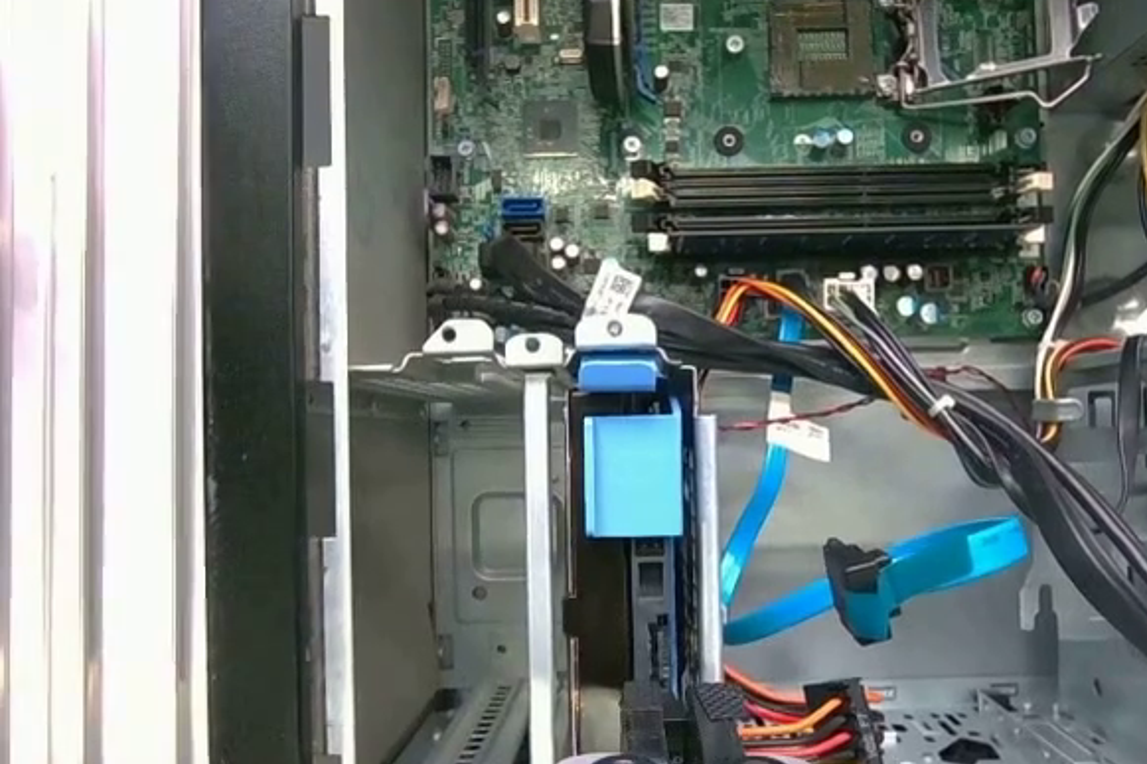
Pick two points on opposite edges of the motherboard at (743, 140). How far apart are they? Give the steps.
Physical size ≈ 24.2 cm
Endpoints: (431, 140), (1041, 140)
Apparent size = 1041 - 431 = 610 px
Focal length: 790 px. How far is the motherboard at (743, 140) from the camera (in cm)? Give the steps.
Distance = focal length × physical size / apparent size = 790 × 24.2 / 610 = 31.3 cm
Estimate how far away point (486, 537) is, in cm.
32.5
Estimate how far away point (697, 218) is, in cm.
29.9
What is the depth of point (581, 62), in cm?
31.1
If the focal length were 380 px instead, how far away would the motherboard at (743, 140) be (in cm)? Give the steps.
Distance = focal length × physical size / apparent size = 380 × 24.2 / 610 = 15.1 cm
